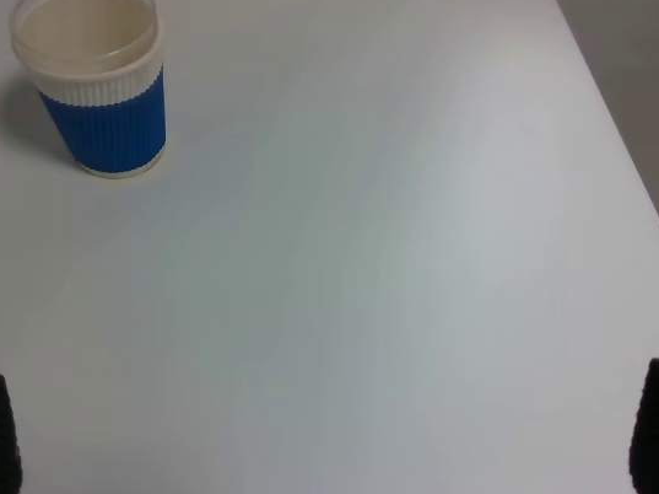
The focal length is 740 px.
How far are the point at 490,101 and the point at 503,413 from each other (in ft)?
0.77

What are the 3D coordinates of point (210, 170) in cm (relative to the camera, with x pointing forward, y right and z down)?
(47.2, -7.6, -4.9)

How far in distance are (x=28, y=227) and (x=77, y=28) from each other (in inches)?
4.67

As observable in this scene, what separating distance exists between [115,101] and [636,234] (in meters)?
0.32

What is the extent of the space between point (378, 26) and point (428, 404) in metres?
0.31

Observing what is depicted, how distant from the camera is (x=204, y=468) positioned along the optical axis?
0.36 m

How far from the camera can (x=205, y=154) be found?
480mm

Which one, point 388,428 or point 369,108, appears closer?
point 388,428

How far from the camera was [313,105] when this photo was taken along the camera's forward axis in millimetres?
513

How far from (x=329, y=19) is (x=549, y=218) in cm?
23.0

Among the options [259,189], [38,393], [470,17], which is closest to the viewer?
[38,393]

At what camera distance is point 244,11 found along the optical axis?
56.6 centimetres

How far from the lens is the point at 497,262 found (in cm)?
44.5

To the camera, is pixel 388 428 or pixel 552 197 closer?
pixel 388 428

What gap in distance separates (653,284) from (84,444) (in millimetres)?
328

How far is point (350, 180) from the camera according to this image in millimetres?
476

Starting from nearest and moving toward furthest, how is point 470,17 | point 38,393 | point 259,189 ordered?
1. point 38,393
2. point 259,189
3. point 470,17

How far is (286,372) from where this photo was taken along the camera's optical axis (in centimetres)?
39.1

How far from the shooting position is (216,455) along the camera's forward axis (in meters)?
0.36

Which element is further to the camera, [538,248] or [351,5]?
[351,5]

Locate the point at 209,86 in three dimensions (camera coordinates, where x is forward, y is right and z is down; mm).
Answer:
(516, -84, -112)

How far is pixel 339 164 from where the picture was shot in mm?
483

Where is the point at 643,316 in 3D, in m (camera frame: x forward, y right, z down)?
(0.428, 0.178, 0.039)
